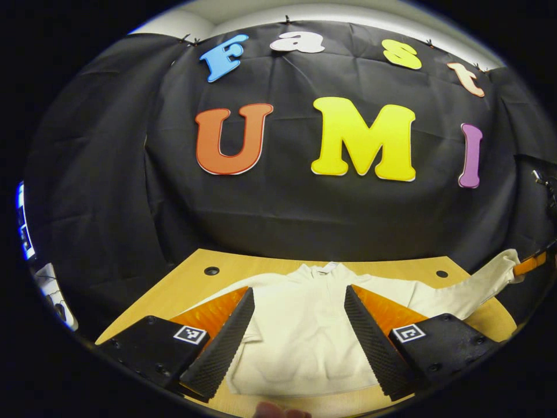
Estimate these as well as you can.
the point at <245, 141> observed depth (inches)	23.0
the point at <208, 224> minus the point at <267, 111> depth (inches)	5.9
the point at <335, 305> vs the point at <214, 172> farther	point at <214, 172>
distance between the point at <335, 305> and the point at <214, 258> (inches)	18.3
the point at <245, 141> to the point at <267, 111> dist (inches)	5.5
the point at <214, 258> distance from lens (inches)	25.3
